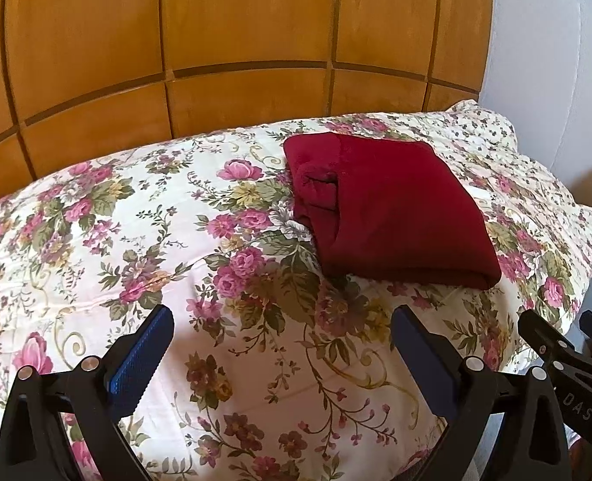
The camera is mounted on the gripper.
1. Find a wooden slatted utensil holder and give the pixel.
Not visible
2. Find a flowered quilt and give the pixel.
(204, 291)
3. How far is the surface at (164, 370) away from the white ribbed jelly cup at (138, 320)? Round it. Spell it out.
No white ribbed jelly cup visible
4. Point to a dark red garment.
(387, 213)
